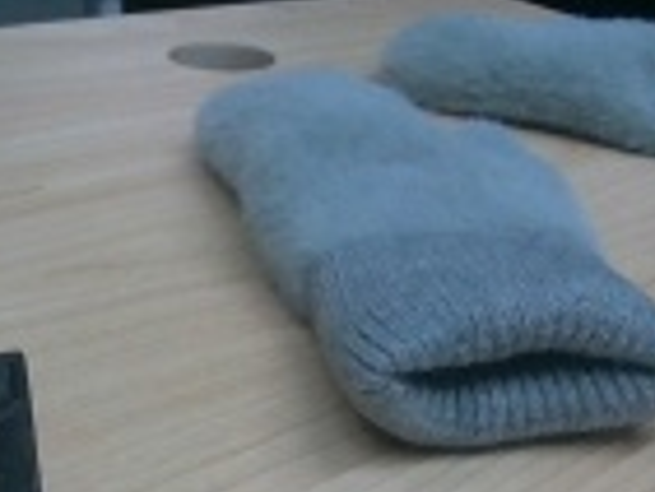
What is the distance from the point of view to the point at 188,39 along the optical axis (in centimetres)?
52.8

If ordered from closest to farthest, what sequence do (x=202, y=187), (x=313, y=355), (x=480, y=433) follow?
(x=480, y=433)
(x=313, y=355)
(x=202, y=187)

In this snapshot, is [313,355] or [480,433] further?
[313,355]

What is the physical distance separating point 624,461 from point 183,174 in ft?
0.653

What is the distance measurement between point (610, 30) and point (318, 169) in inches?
8.09

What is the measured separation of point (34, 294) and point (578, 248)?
0.145 metres

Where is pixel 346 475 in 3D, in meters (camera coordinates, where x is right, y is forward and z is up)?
(0.004, 0.215, -0.050)

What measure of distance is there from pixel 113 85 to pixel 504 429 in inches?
11.25

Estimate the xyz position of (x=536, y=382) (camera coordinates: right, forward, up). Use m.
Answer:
(0.047, 0.221, -0.031)

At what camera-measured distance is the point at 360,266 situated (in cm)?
23.9

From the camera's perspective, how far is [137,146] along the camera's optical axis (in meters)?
0.388

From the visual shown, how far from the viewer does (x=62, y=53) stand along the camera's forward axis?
0.496m

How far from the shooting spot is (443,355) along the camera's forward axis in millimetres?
212

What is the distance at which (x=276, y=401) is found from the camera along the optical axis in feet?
0.787

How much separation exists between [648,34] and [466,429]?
0.274 meters

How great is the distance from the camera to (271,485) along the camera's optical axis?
0.211 metres

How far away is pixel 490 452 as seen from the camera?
22.4cm

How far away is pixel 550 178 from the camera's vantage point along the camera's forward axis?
0.983ft

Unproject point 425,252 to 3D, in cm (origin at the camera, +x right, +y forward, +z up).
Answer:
(2.4, 24.3, -0.2)

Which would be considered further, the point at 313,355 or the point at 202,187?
the point at 202,187

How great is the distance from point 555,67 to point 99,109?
0.612ft

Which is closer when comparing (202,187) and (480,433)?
(480,433)

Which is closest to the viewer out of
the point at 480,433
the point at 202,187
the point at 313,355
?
the point at 480,433
